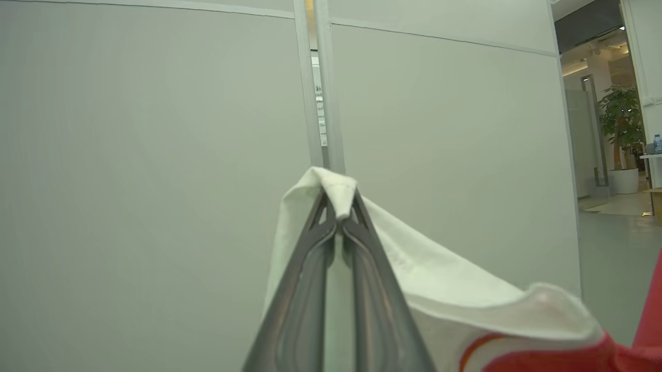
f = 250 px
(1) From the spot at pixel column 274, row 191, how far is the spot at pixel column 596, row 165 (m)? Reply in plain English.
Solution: The spot at pixel column 274, row 191 and the spot at pixel column 596, row 165 sit about 4.828 m from each other.
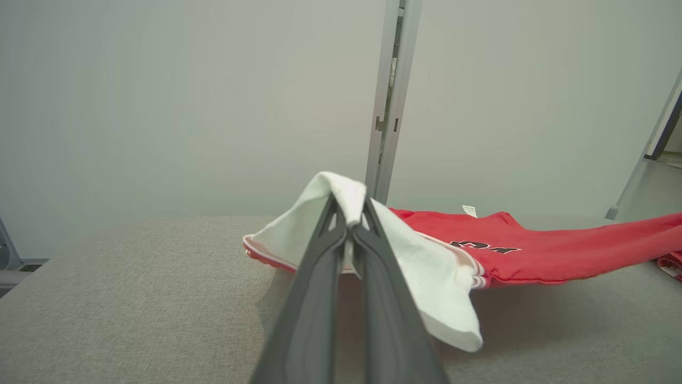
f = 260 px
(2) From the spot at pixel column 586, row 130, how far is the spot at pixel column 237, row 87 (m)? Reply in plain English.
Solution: The spot at pixel column 586, row 130 and the spot at pixel column 237, row 87 sit about 1.053 m from each other.
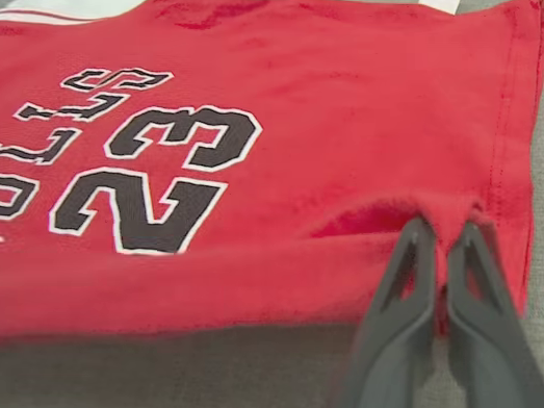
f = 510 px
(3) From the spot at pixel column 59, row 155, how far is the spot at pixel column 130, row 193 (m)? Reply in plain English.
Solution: The spot at pixel column 59, row 155 and the spot at pixel column 130, row 193 sit about 0.058 m from each other.
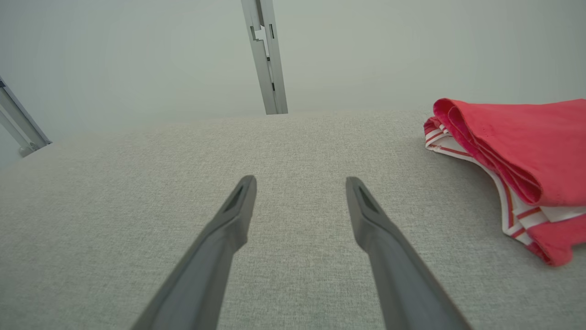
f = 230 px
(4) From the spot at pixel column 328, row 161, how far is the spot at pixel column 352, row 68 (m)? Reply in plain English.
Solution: The spot at pixel column 328, row 161 and the spot at pixel column 352, row 68 sit about 0.482 m from each other.
